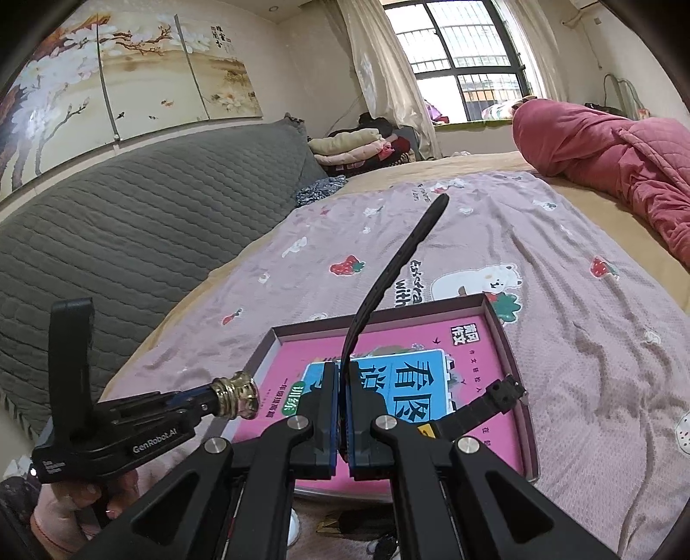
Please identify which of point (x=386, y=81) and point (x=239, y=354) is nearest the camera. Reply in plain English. Pretty sure it's point (x=239, y=354).
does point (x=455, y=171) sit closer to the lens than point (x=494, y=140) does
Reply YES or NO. YES.
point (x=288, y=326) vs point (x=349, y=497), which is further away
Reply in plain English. Farther: point (x=288, y=326)
